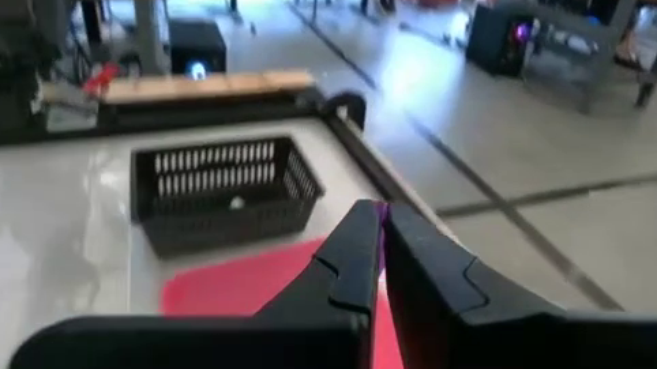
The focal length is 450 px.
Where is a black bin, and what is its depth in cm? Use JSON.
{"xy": [232, 192], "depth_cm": 45.0}
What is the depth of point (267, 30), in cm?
391.1
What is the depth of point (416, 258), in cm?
7.7
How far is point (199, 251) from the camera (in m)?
0.374
